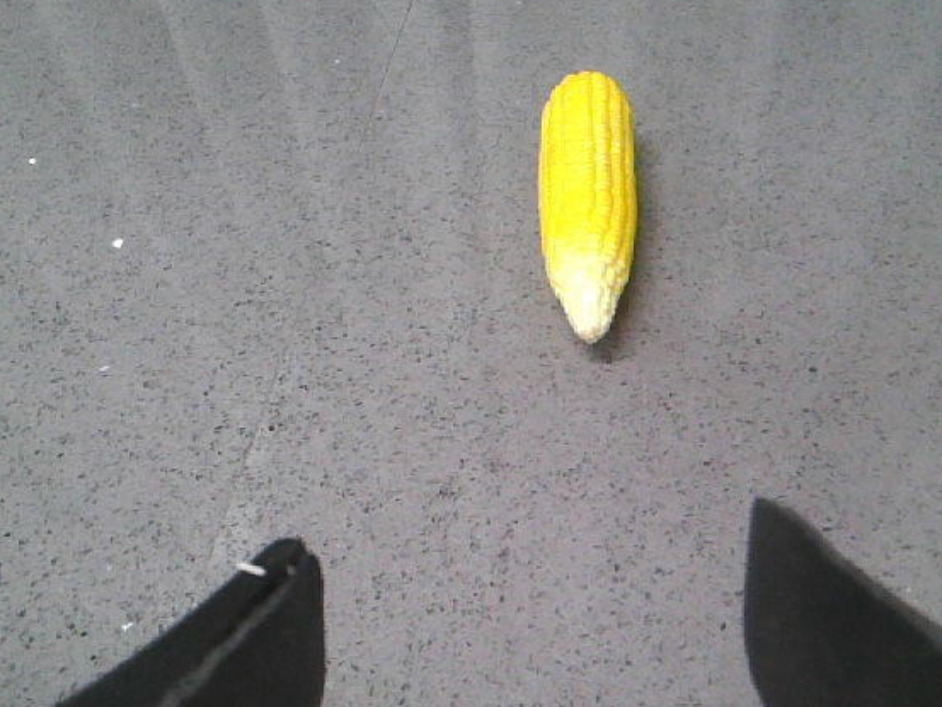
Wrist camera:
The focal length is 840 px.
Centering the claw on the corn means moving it 26 millimetres to the right and 27 millimetres up.
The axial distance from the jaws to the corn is 324 millimetres.
